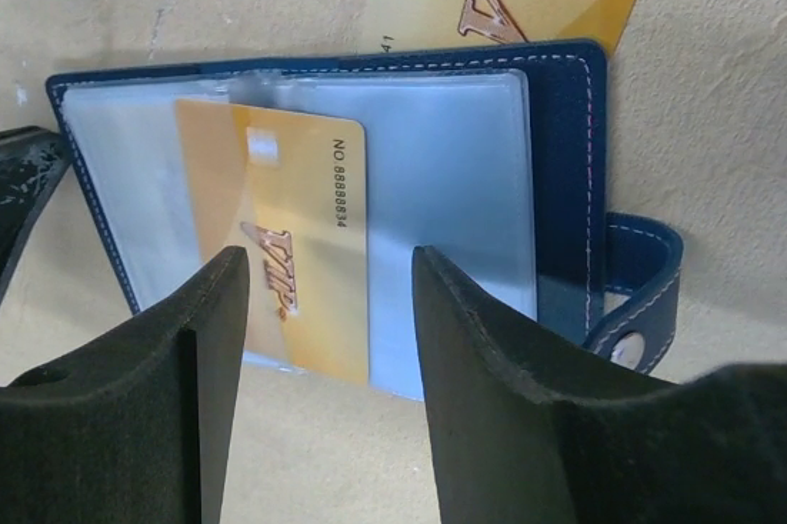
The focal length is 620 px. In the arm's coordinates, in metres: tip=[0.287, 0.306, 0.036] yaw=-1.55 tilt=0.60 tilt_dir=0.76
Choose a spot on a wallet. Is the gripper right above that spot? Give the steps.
Wallet: at (603, 254)
Going straight down, the gripper lands at: (355, 226)
Offset right in the picture ≈ 0.060 m
Offset up in the picture ≈ 0.004 m
Picture right, in the arm's axes = (cos(yaw), sin(yaw)) = (cos(-1.55), sin(-1.55)) = (0.021, -1.000)
Picture up, in the arm's axes = (-sin(yaw), cos(yaw)) = (1.000, 0.021)
Move = offset right × picture right + offset up × picture up = 0.060 × (0.021, -1.000) + 0.004 × (1.000, 0.021) = (0.005, -0.060) m
Target = tip + move = (0.287, 0.306) + (0.005, -0.060) = (0.292, 0.246) m
Length of the move = √(0.005² + (-0.060)²) = 0.060 m
Lined up (within 0.02 m)? 0.060 ≥ 0.02, so no
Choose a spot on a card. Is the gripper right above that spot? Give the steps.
Card: at (276, 162)
Going straight down, the gripper lands at: (355, 226)
Offset right in the picture ≈ -0.023 m
Offset up in the picture ≈ 0.014 m
Picture right, in the arm's axes = (cos(yaw), sin(yaw)) = (cos(-1.55), sin(-1.55)) = (0.021, -1.000)
Picture up, in the arm's axes = (-sin(yaw), cos(yaw)) = (1.000, 0.021)
Move = offset right × picture right + offset up × picture up = -0.023 × (0.021, -1.000) + 0.014 × (1.000, 0.021) = (0.014, 0.023) m
Target = tip + move = (0.287, 0.306) + (0.014, 0.023) = (0.301, 0.329) m
Length of the move = √(0.014² + 0.023²) = 0.027 m
Lined up (within 0.02 m)? 0.027 ≥ 0.02, so no
